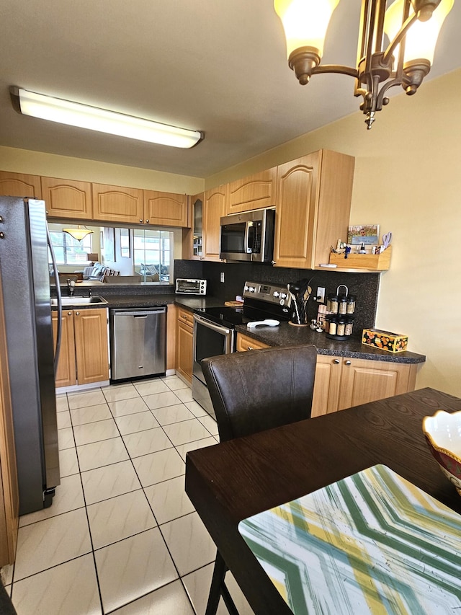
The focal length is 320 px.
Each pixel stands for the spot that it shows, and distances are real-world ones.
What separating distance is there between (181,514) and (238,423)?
96 centimetres

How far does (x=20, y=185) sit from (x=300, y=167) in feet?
8.54

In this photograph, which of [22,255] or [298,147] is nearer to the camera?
[22,255]

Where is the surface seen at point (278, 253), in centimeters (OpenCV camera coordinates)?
(38, -43, 250)

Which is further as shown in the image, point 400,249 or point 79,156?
point 79,156

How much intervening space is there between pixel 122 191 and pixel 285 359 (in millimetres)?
2968

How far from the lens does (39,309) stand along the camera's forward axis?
5.44ft

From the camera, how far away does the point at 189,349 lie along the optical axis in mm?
3332

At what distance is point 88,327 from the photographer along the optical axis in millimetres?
3166

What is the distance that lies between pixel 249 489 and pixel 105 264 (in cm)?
377

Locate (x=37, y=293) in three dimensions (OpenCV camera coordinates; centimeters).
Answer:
(-100, -7, 164)

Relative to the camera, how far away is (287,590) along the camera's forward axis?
533 mm

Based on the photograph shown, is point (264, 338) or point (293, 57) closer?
point (293, 57)

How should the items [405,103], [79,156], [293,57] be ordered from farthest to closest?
[79,156], [405,103], [293,57]

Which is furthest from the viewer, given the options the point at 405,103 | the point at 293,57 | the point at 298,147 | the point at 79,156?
the point at 79,156

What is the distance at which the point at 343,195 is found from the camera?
2232 mm

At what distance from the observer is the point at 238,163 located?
3465mm

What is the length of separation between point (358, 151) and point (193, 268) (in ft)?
8.54

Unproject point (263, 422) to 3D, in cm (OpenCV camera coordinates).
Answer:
(13, 45, 124)

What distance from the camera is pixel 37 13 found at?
4.50ft

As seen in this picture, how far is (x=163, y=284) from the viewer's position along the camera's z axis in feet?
13.6

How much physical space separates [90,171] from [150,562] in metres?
3.53

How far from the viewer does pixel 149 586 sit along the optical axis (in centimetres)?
137
